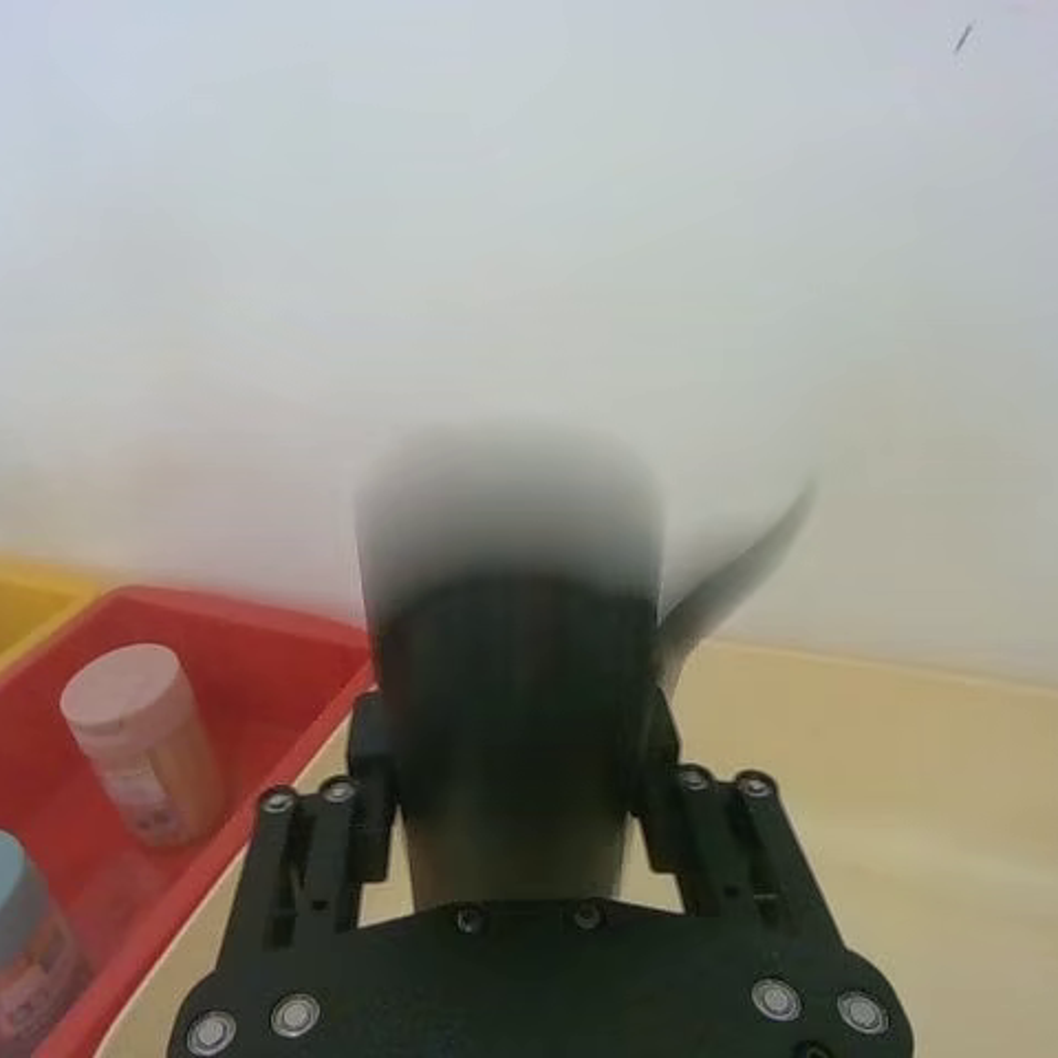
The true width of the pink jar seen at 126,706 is 0.045 m.
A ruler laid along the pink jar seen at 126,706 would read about 0.090 m.
